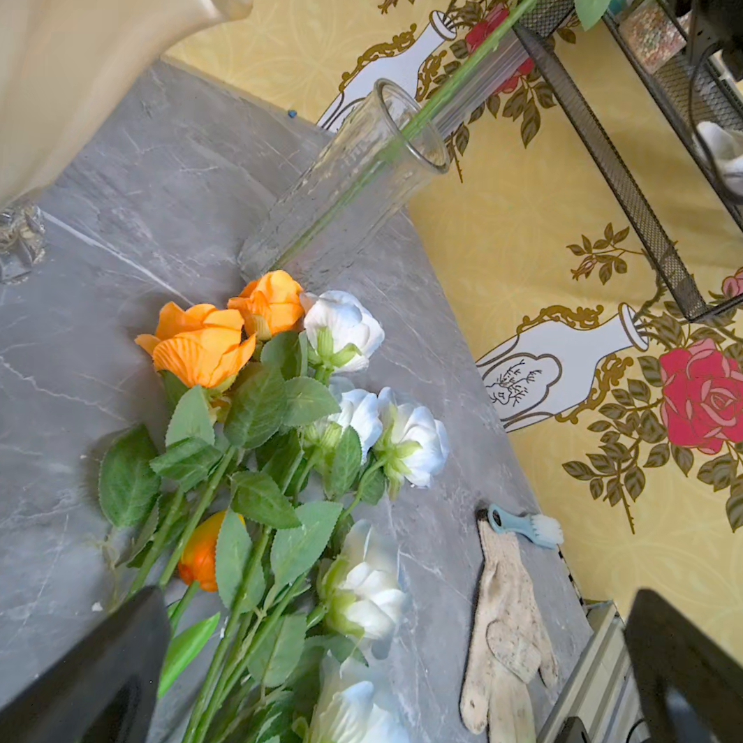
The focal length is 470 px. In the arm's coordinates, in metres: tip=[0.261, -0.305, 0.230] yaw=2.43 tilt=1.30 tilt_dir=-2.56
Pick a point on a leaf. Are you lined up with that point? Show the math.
Leaf: at (128, 482)
Going straight down, the gripper lands at: (54, 711)
Error right in the image ≈ -0.007 m (as if seen from straight overhead; perspective puts the point's pixel right of the landing spot)
Error up in the image ≈ 0.102 m
Image right, in the arm's axes = (cos(yaw), sin(yaw)) = (cos(2.43), sin(2.43)) = (-0.757, 0.653)
Image up, in the arm's axes = (-sin(yaw), cos(yaw)) = (-0.653, -0.757)
Move = error right × image right + error up × image up = -0.007 × (-0.757, 0.653) + 0.102 × (-0.653, -0.757) = (-0.061, -0.082) m
Goal = tip + move = (0.261, -0.305) + (-0.061, -0.082) = (0.200, -0.387) m
Length of the move = √((-0.061)² + (-0.082)²) = 0.102 m
Lined up (within 0.02 m)? 0.102 ≥ 0.02, so no
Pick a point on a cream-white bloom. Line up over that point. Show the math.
Cream-white bloom: at (346, 336)
Going straight down, the gripper lands at: (54, 711)
Error right in the image ≈ 0.097 m
Error up in the image ≈ 0.233 m
Image right, in the arm's axes = (cos(yaw), sin(yaw)) = (cos(2.43), sin(2.43)) = (-0.757, 0.653)
Image up, in the arm's axes = (-sin(yaw), cos(yaw)) = (-0.653, -0.757)
Move = error right × image right + error up × image up = 0.097 × (-0.757, 0.653) + 0.233 × (-0.653, -0.757) = (-0.226, -0.113) m
Goal = tip + move = (0.261, -0.305) + (-0.226, -0.113) = (0.035, -0.418) m
Length of the move = √((-0.226)² + (-0.113)²) = 0.253 m
Lined up to begin with (within 0.02 m)? 0.253 ≥ 0.02, so no
